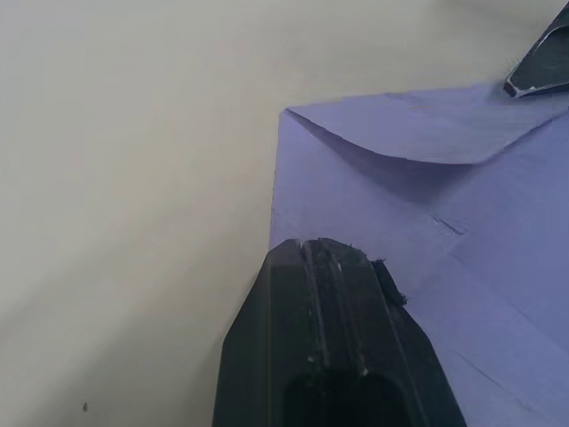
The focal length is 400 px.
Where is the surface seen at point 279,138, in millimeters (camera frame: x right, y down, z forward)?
(-2, -23, 120)

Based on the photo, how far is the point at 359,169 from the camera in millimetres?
111

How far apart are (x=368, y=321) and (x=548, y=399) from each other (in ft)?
0.163

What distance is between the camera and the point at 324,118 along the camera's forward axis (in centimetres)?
12.1

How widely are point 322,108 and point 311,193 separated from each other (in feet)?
0.110

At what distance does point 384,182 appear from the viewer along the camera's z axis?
0.110 m

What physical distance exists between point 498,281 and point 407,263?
22 millimetres

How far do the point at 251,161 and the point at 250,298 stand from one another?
0.178 ft

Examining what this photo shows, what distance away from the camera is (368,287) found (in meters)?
0.068

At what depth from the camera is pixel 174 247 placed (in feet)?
0.322

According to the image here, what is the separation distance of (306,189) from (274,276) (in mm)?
43

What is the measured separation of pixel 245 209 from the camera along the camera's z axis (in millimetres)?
107

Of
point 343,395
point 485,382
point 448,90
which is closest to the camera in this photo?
point 343,395

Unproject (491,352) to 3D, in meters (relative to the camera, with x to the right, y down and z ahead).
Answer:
(0.045, 0.030, 0.085)

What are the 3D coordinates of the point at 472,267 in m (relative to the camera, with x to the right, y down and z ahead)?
(0.047, 0.013, 0.099)

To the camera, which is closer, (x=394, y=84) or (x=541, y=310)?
(x=541, y=310)

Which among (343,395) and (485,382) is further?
(485,382)

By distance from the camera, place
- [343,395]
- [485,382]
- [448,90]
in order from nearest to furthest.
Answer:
1. [343,395]
2. [485,382]
3. [448,90]

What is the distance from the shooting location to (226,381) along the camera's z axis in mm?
61

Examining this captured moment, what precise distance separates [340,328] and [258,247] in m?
0.045

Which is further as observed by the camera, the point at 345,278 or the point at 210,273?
the point at 210,273

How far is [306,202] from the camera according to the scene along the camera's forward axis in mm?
105

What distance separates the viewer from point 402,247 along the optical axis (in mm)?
101
